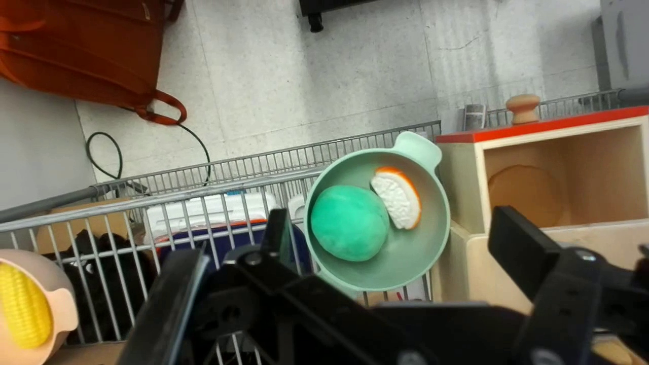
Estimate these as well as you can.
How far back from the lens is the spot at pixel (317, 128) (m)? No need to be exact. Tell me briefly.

In camera coordinates, the spot at pixel (317, 128) has a depth of 1.04 m.

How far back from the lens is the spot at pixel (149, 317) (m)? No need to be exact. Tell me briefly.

In camera coordinates, the spot at pixel (149, 317) has a depth of 0.09 m.

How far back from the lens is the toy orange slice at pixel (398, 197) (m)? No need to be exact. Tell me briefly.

In camera coordinates, the toy orange slice at pixel (398, 197) has a depth of 0.32 m.

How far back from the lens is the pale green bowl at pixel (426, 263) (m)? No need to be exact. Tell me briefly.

In camera coordinates, the pale green bowl at pixel (426, 263) has a depth of 0.31 m.

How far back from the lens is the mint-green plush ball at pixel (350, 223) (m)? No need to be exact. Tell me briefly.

In camera coordinates, the mint-green plush ball at pixel (350, 223) has a depth of 0.29 m.

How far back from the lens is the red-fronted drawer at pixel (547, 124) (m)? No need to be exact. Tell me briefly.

In camera coordinates, the red-fronted drawer at pixel (547, 124) has a depth of 0.25 m.

